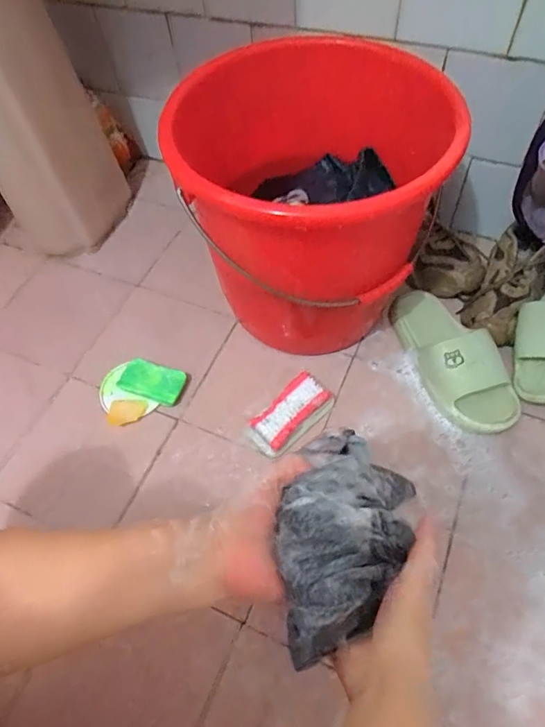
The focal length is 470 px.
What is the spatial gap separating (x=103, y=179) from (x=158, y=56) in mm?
238

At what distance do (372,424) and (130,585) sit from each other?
447 millimetres

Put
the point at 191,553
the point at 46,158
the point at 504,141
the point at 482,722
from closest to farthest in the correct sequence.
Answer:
1. the point at 191,553
2. the point at 482,722
3. the point at 504,141
4. the point at 46,158

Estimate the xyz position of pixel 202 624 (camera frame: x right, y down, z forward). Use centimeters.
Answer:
(-8.2, 30.8, 55.4)

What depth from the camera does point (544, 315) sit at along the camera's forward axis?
0.65 metres

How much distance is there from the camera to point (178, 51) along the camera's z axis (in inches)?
31.64

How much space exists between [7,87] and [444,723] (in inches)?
40.62

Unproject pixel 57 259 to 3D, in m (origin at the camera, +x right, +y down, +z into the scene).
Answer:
(-0.398, -0.191, 0.868)

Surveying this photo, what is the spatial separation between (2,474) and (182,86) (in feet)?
1.86

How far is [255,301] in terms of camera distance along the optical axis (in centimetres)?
66.8

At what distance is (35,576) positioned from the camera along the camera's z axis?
284mm

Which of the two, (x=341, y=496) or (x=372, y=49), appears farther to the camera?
(x=372, y=49)

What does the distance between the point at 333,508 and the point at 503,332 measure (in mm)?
483

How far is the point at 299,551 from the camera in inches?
13.19

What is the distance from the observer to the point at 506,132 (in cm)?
71.4

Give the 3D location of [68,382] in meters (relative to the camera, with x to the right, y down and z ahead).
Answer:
(-0.319, 0.030, 0.737)

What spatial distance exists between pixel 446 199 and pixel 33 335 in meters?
0.75

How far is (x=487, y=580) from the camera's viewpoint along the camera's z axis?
0.56 m

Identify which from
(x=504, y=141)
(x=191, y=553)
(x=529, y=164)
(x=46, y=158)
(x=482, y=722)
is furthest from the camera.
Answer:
(x=46, y=158)

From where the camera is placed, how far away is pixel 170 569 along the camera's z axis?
31.6cm

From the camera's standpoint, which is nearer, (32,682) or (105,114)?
(32,682)

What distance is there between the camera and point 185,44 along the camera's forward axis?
0.78 metres

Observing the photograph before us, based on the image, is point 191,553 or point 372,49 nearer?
point 191,553
